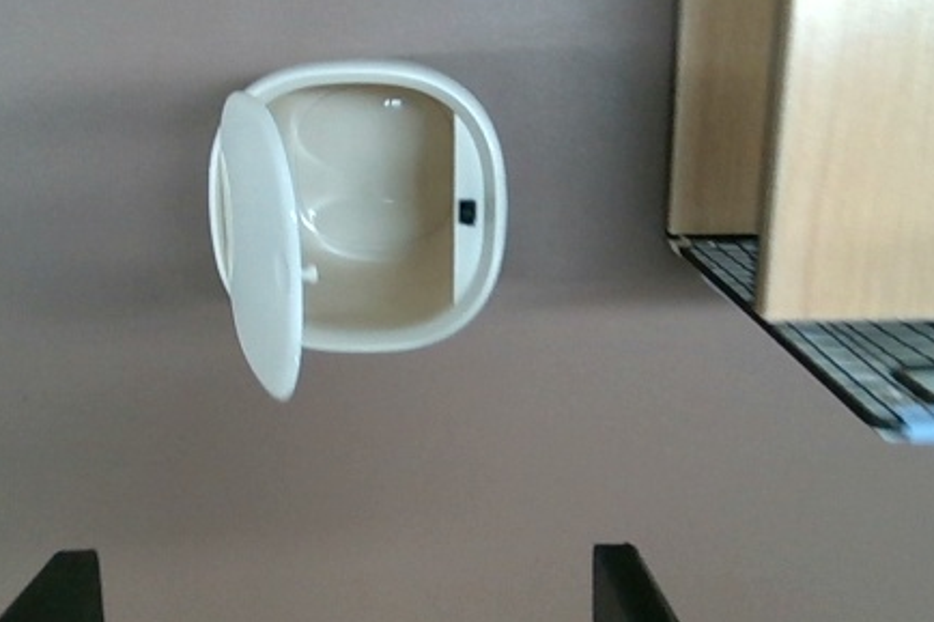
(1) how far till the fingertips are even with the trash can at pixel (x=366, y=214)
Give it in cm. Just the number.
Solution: 35.4
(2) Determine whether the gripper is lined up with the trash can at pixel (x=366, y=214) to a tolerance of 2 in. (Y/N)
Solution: Y.
